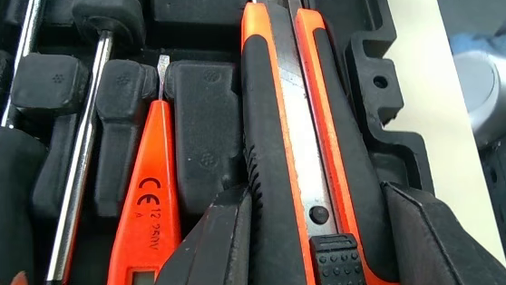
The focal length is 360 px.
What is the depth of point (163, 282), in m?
0.07
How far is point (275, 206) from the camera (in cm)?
9.3
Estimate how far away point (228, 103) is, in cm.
11.2
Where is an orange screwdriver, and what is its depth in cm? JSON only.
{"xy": [148, 238], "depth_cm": 9.1}
